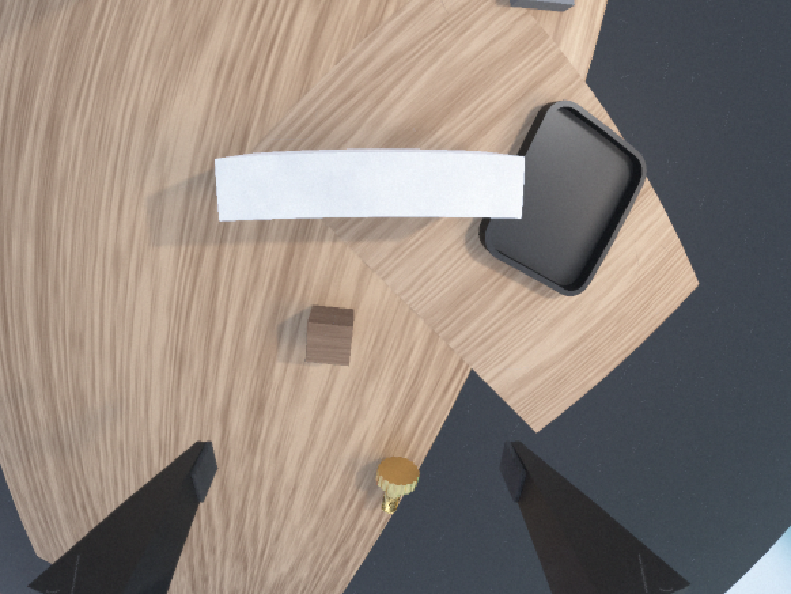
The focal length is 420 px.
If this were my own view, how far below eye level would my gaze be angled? 68°
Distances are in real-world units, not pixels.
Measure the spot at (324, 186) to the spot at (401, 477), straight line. 33.0 centimeters
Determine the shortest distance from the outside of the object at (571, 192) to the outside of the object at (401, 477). 24.8 centimeters
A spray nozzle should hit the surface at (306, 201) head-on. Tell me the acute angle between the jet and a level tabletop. 90°
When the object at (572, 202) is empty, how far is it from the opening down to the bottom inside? 1.5 centimeters
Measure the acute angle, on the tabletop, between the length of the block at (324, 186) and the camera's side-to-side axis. 1°
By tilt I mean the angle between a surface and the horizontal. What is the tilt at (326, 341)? 0°
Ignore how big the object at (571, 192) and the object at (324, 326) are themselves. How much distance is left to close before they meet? 13.4 centimeters
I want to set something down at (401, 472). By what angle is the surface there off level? 90°
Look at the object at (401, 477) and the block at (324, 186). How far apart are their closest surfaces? 29.3 centimeters
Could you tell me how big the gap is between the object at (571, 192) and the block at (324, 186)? 1.2 centimeters
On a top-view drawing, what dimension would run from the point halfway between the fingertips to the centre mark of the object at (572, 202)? 19.5 centimeters
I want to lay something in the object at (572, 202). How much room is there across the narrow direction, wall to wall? 11.3 centimeters
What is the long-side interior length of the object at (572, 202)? 14.7 centimeters
